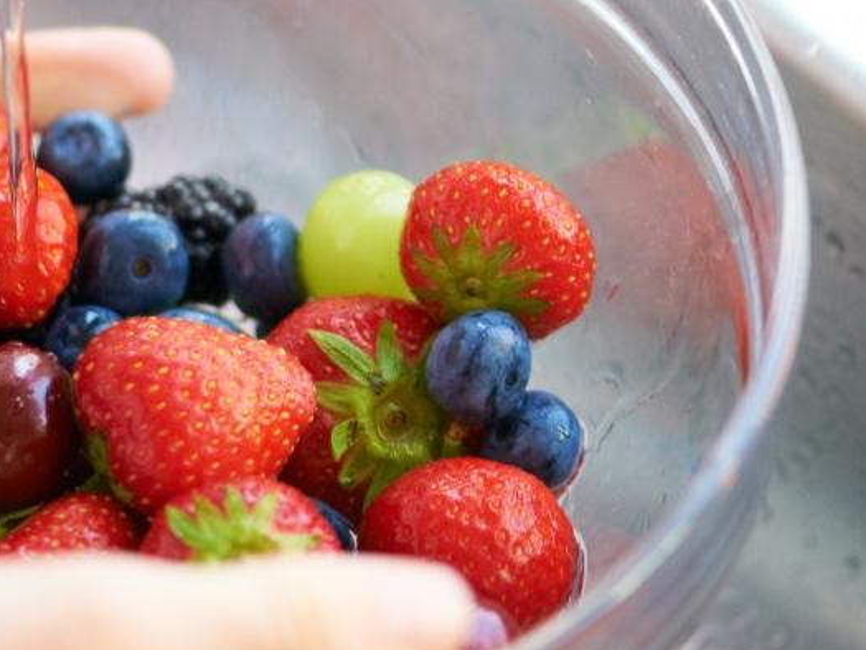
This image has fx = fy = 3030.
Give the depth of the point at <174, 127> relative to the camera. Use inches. Close to 19.9 in.
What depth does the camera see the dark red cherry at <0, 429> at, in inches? Estimated at 16.0 in.
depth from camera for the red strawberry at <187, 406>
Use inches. Roughly 15.7 in.
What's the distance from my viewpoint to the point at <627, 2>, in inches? About 17.5 in.
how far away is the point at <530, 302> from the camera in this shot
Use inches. About 16.9 in from the camera.
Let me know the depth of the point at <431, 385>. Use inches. Around 16.4 in.
